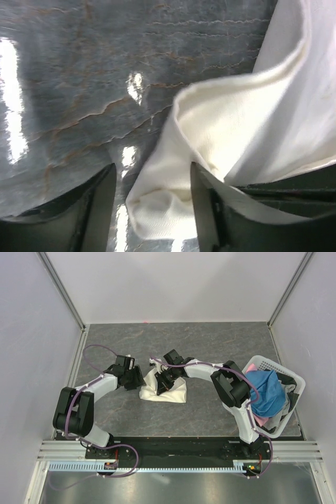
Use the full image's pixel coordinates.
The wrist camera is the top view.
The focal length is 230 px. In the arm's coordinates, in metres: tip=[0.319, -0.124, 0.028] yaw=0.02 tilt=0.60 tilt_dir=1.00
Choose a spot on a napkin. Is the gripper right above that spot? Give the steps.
Napkin: at (164, 203)
Spot straight below the gripper: (144, 157)
Gap right in the picture ≈ 0.008 m
Gap up in the picture ≈ -0.031 m
Picture right, in the arm's axes = (cos(yaw), sin(yaw)) = (cos(0.02), sin(0.02)) = (1.000, 0.020)
Picture up, in the arm's axes = (-sin(yaw), cos(yaw)) = (-0.020, 1.000)
Move = gap right · picture right + gap up · picture up = 0.008 · (1.000, 0.020) + (-0.031) · (-0.020, 1.000) = (0.009, -0.031) m
Goal = tip + move = (0.319, -0.124) + (0.009, -0.031) = (0.328, -0.155) m
Distance to move = √(0.009² + (-0.031)²) = 0.032 m
Lined up (within 0.02 m)? 0.032 ≥ 0.02, so no
